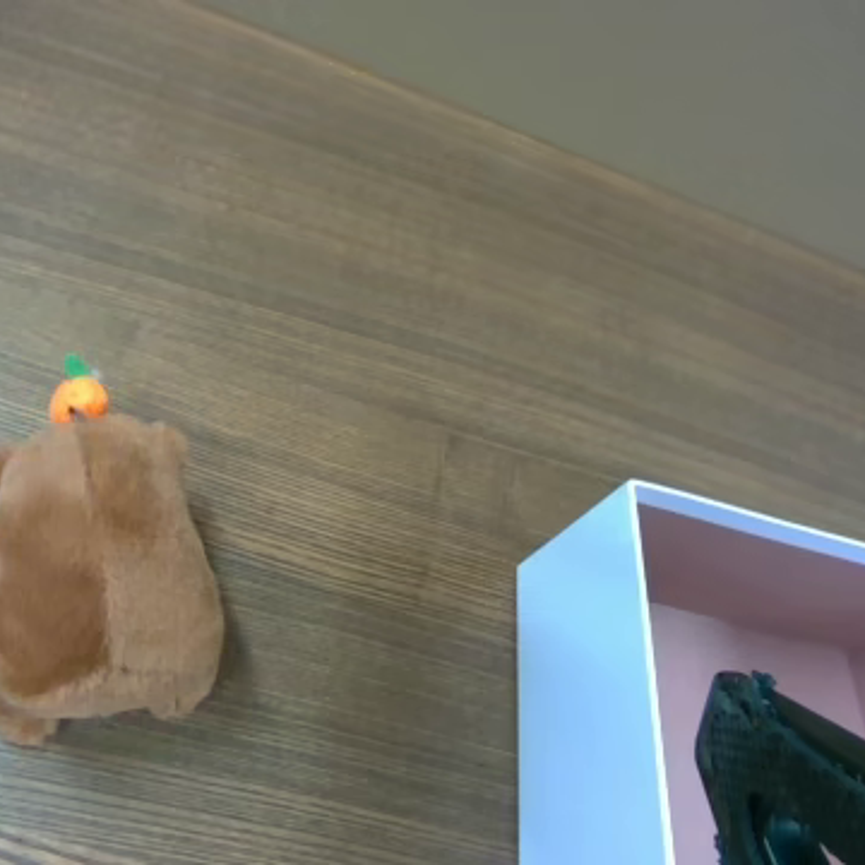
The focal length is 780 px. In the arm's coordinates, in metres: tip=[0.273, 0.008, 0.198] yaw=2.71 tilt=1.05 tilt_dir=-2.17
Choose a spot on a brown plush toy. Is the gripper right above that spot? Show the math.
Brown plush toy: at (92, 604)
Where the gripper would land: (157, 852)
Offset right in the image ≈ -0.033 m
Offset up in the image ≈ 0.055 m
Image right, in the arm's axes = (cos(yaw), sin(yaw)) = (cos(2.71), sin(2.71)) = (-0.908, 0.418)
Image up, in the arm's axes = (-sin(yaw), cos(yaw)) = (-0.418, -0.908)
Move = offset right × image right + offset up × image up = -0.033 × (-0.908, 0.418) + 0.055 × (-0.418, -0.908) = (0.007, -0.064) m
Target = tip + move = (0.273, 0.008) + (0.007, -0.064) = (0.280, -0.056) m
Distance to move = √(0.007² + (-0.064)²) = 0.064 m
Lined up (within 0.02 m)? 0.064 ≥ 0.02, so no
